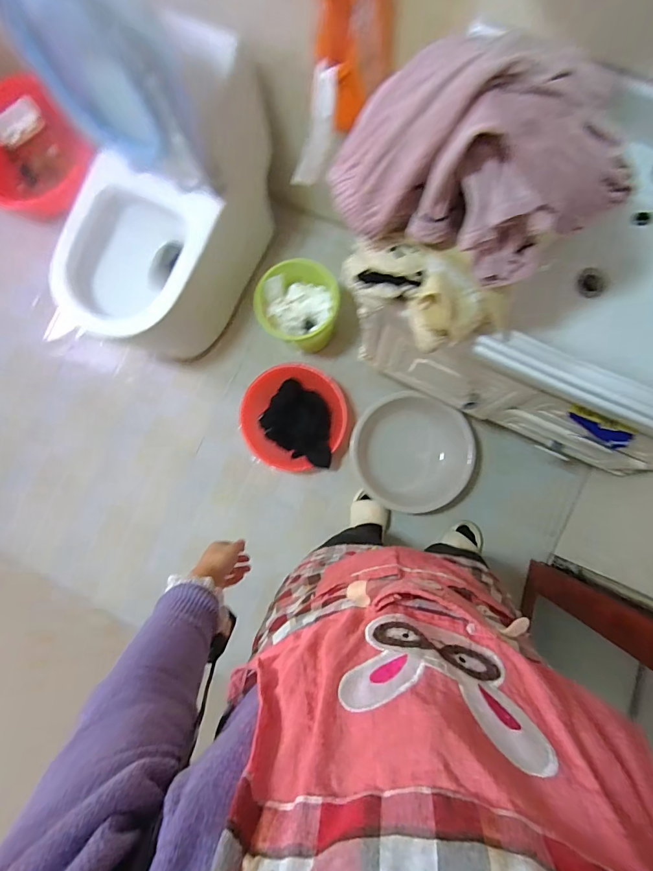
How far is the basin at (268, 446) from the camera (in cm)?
137.5
